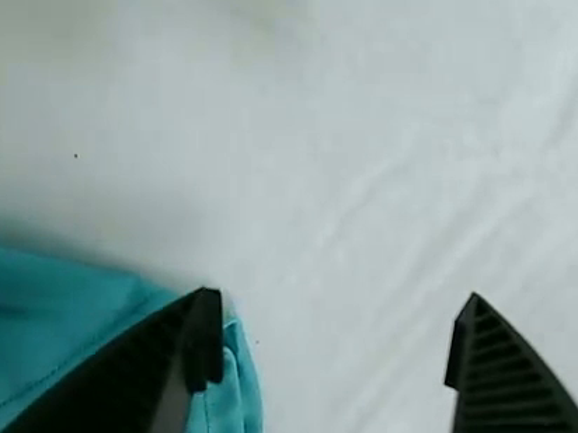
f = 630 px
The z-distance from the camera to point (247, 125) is 7 in.
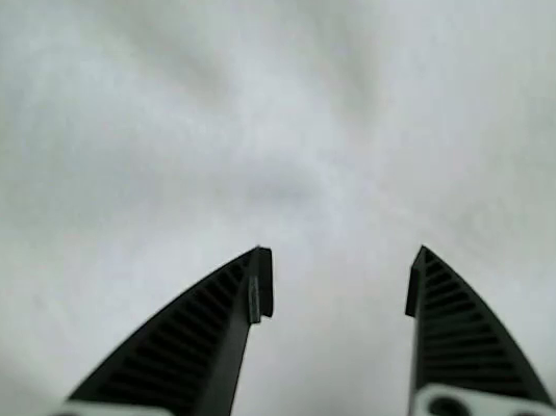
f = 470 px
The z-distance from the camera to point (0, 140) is 6 in.
